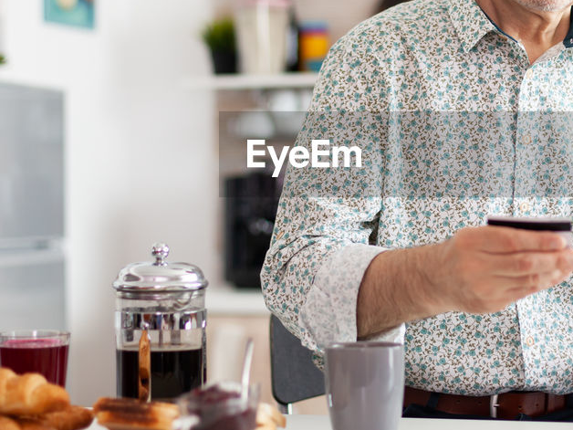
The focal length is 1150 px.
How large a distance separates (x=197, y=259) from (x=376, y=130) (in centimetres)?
251

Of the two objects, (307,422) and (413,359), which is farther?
(413,359)

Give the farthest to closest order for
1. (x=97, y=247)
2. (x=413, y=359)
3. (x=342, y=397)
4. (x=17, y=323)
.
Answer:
1. (x=97, y=247)
2. (x=17, y=323)
3. (x=413, y=359)
4. (x=342, y=397)

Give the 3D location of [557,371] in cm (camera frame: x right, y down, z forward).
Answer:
(36, 21, 154)

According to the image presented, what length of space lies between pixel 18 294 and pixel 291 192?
201 cm

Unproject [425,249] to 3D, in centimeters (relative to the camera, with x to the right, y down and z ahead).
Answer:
(15, 4, 120)

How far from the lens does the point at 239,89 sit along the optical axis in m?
4.00

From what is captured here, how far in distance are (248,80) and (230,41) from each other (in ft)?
0.63

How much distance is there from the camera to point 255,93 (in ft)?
13.0

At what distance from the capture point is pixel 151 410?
1.05 meters

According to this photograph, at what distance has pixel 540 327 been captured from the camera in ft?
5.08

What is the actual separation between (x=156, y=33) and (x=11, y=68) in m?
0.69

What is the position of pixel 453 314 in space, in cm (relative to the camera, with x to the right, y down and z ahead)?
(22, 13, 154)

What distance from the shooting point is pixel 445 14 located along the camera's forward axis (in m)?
1.67

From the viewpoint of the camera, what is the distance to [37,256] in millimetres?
3436

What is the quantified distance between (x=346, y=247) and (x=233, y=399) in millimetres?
418

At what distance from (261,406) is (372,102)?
623mm

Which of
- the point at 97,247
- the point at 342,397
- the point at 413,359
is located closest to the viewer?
the point at 342,397

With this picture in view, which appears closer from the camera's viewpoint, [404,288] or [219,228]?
[404,288]

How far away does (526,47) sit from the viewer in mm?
1657

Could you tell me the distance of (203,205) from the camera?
13.3 feet

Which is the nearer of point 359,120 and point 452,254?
point 452,254

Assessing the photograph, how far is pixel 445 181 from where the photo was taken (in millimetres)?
1623
